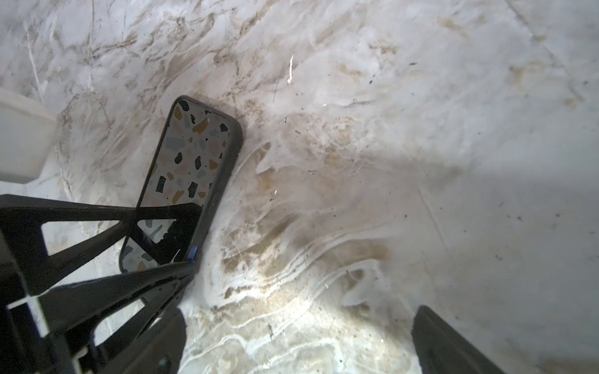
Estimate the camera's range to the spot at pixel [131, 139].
approx. 21.8 centimetres
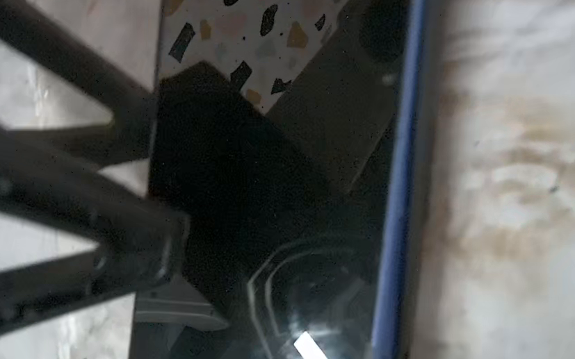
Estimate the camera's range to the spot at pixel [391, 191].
approx. 8.4 centimetres
